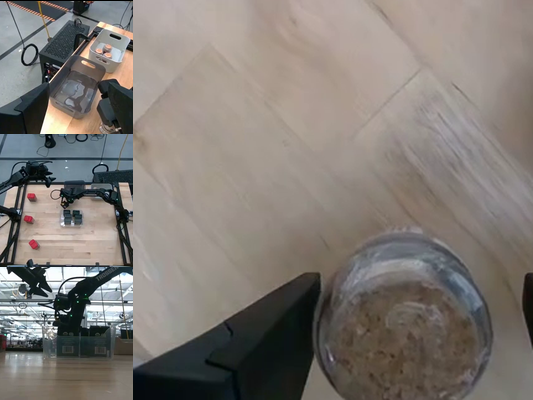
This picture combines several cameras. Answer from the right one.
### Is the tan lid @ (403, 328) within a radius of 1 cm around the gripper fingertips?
No.

